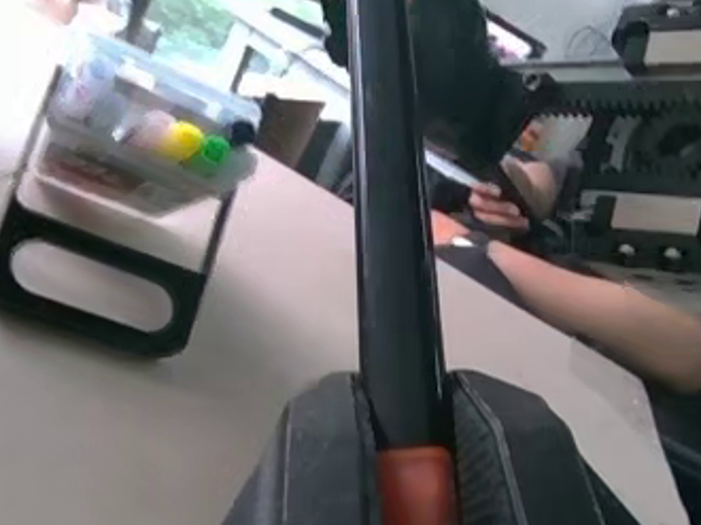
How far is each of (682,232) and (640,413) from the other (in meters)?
0.42

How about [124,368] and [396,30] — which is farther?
[124,368]

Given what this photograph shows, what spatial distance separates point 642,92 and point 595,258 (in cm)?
3.4

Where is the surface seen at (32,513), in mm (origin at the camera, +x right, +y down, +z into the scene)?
(-84, 66, 213)

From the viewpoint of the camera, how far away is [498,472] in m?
0.07

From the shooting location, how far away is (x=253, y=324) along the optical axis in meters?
0.37

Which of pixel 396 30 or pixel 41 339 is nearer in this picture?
pixel 396 30

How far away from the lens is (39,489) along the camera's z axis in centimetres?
22.2

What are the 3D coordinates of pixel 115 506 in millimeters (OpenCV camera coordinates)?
(-67, 70, 231)

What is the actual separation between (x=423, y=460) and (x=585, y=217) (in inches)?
4.05

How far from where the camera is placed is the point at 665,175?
0.17 m

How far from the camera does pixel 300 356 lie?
0.37 meters

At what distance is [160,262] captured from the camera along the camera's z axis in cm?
30.8

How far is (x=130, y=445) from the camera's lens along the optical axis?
0.26 m

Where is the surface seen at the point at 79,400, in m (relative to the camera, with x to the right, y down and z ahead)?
(-0.088, 0.045, 0.267)

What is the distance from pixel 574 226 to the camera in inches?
7.01

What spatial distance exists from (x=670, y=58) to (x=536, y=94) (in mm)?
29

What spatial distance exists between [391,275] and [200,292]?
0.22 metres

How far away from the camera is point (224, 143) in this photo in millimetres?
291

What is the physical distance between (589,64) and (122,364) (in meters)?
0.19
